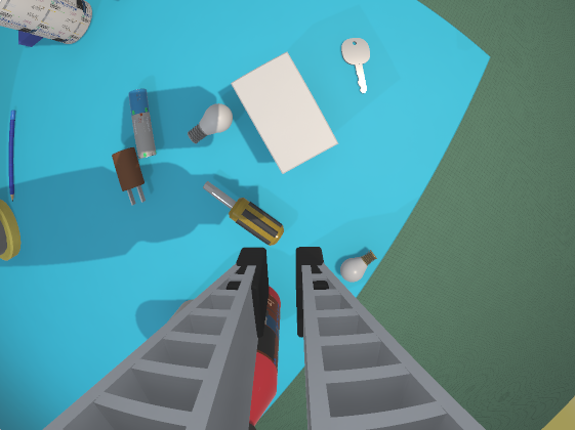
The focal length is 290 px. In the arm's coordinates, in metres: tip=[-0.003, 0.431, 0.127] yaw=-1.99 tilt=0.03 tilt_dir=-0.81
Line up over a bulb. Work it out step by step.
Bulb: at (211, 122)
Where the gripper would land: (288, 185)
Error right in the image ≈ -0.063 m
Error up in the image ≈ 0.061 m
Image right, in the arm's axes = (cos(yaw), sin(yaw)) = (cos(-1.99), sin(-1.99)) = (-0.407, -0.913)
Image up, in the arm's axes = (-sin(yaw), cos(yaw)) = (0.913, -0.407)
Move = error right * image right + error up * image up = -0.063 * (-0.407, -0.913) + 0.061 * (0.913, -0.407) = (0.081, 0.033) m
New position = tip + move = (-0.003, 0.431) + (0.081, 0.033) = (0.078, 0.464) m
Length of the move = sqrt(0.081^2 + 0.033^2) = 0.087 m
Lined up before moving (within 0.02 m)? 0.087 >= 0.02, so no
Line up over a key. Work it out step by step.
Key: at (357, 57)
Where the gripper would land: (288, 185)
Error right in the image ≈ 0.064 m
Error up in the image ≈ 0.119 m
Image right, in the arm's axes = (cos(yaw), sin(yaw)) = (cos(-1.99), sin(-1.99)) = (-0.407, -0.913)
Image up, in the arm's axes = (-sin(yaw), cos(yaw)) = (0.913, -0.407)
Move = error right * image right + error up * image up = 0.064 * (-0.407, -0.913) + 0.119 * (0.913, -0.407) = (0.083, -0.107) m
New position = tip + move = (-0.003, 0.431) + (0.083, -0.107) = (0.080, 0.324) m
Length of the move = sqrt(0.083^2 + (-0.107)^2) = 0.135 m
Lined up before moving (within 0.02 m)? 0.135 >= 0.02, so no
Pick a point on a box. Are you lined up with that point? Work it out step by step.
Box: at (284, 113)
Where the gripper would land: (288, 185)
Error right in the image ≈ -0.001 m
Error up in the image ≈ 0.063 m
Image right, in the arm's axes = (cos(yaw), sin(yaw)) = (cos(-1.99), sin(-1.99)) = (-0.407, -0.913)
Image up, in the arm's axes = (-sin(yaw), cos(yaw)) = (0.913, -0.407)
Move = error right * image right + error up * image up = -0.001 * (-0.407, -0.913) + 0.063 * (0.913, -0.407) = (0.058, -0.025) m
New position = tip + move = (-0.003, 0.431) + (0.058, -0.025) = (0.055, 0.406) m
Length of the move = sqrt(0.058^2 + (-0.025)^2) = 0.063 m
Lined up (within 0.02 m)? 0.063 >= 0.02, so no
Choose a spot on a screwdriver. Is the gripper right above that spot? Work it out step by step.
Screwdriver: at (249, 216)
Where the gripper would land: (288, 185)
Error right in the image ≈ -0.034 m
Error up in the image ≈ -0.022 m
Image right, in the arm's axes = (cos(yaw), sin(yaw)) = (cos(-1.99), sin(-1.99)) = (-0.407, -0.913)
Image up, in the arm's axes = (-sin(yaw), cos(yaw)) = (0.913, -0.407)
Move = error right * image right + error up * image up = -0.034 * (-0.407, -0.913) + (-0.022) * (0.913, -0.407) = (-0.006, 0.040) m
New position = tip + move = (-0.003, 0.431) + (-0.006, 0.040) = (-0.009, 0.471) m
Length of the move = sqrt((-0.006)^2 + 0.040^2) = 0.040 m
Lined up (within 0.02 m)? 0.040 >= 0.02, so no
